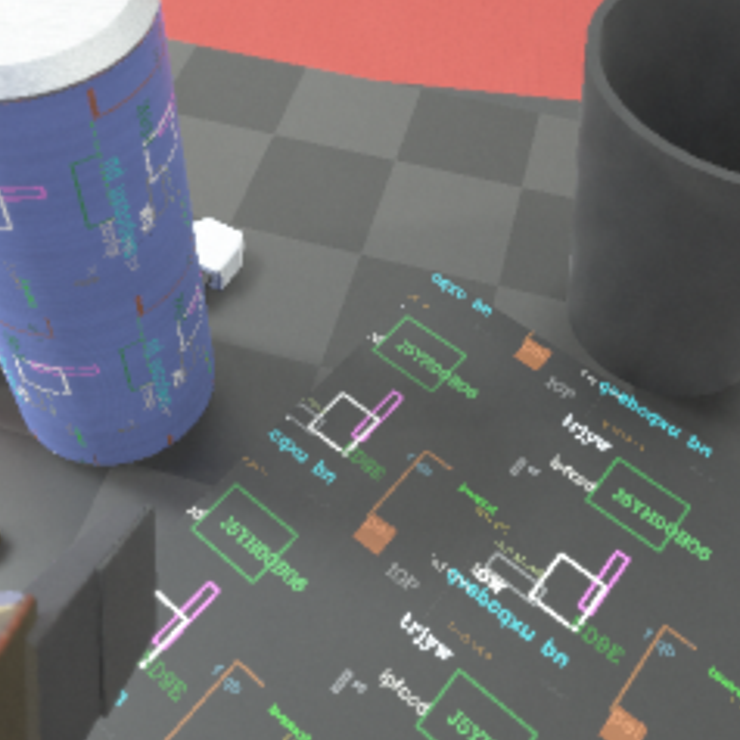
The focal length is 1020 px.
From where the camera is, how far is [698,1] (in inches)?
10.11

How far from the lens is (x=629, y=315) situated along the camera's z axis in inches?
10.53

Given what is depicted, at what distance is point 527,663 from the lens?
0.23m

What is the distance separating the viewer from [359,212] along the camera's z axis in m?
0.33

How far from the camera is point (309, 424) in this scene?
0.863ft

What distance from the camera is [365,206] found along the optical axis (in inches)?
12.97

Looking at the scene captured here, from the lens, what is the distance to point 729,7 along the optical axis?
259 millimetres

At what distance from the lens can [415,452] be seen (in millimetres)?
260
